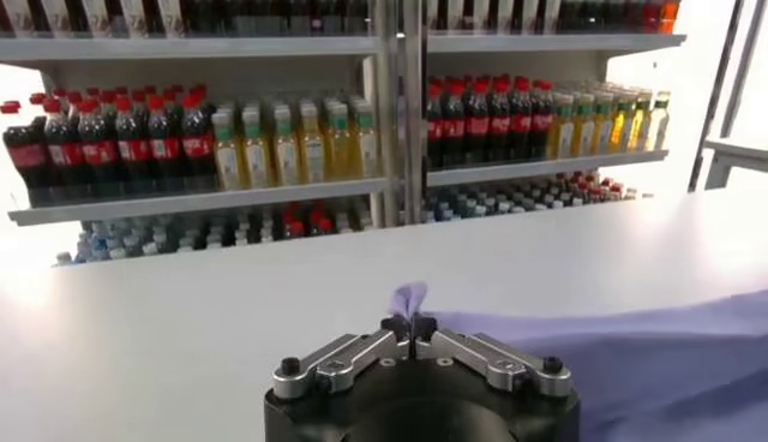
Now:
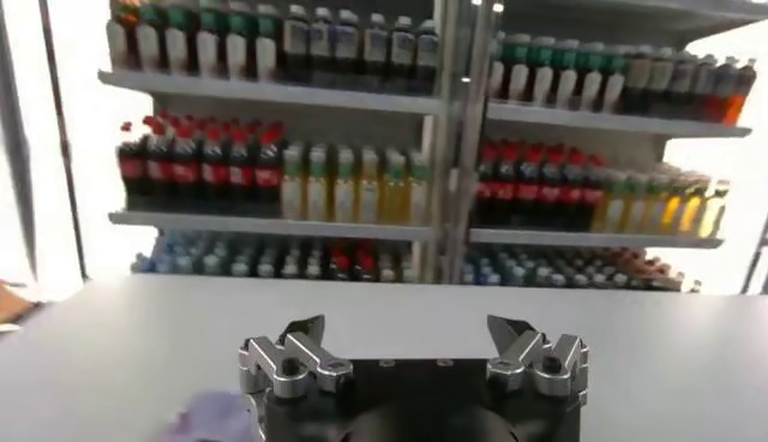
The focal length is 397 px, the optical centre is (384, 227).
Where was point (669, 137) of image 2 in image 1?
[609, 55]
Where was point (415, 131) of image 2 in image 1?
[355, 75]
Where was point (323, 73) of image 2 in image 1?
[242, 19]
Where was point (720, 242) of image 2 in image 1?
[666, 152]
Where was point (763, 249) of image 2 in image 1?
[704, 152]
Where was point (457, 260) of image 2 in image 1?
[417, 207]
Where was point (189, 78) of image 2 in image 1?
[78, 40]
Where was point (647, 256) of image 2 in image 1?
[600, 177]
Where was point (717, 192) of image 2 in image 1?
[658, 104]
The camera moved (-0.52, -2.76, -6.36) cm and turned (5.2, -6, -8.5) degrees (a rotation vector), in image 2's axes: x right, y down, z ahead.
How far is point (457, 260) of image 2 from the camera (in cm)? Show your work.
Match in image 1: (417, 207)
Lens distortion: small
Without the rotation = (417, 207) rotated by (-5.2, 6, 8.5) degrees = (459, 251)
Shift in y = 251 - 260 = -9 px, too small to triangulate
Depth: about 107.2 cm
